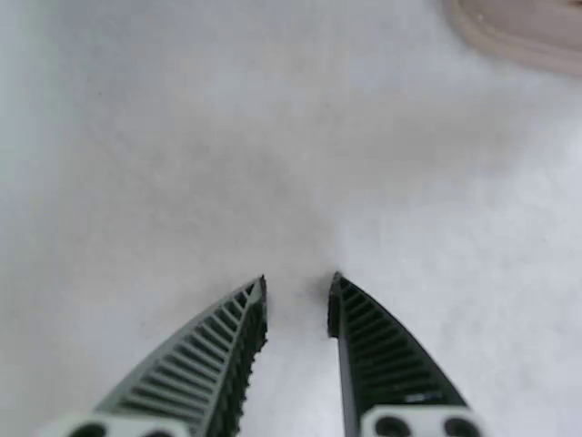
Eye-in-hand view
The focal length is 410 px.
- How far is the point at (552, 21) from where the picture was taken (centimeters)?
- Roughly 10.0 centimeters
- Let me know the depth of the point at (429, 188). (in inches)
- Roughly 4.7 inches
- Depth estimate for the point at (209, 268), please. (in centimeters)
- Roughly 13.3 centimeters
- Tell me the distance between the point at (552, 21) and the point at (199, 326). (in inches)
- Roughly 4.5 inches
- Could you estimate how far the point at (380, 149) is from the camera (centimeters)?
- Roughly 12.0 centimeters
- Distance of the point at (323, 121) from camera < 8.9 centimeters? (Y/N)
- N
